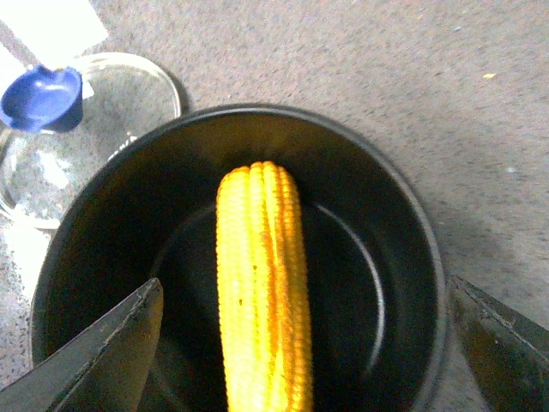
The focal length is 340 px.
Straight-line range from the fingertips to the corn: 0.077 m.
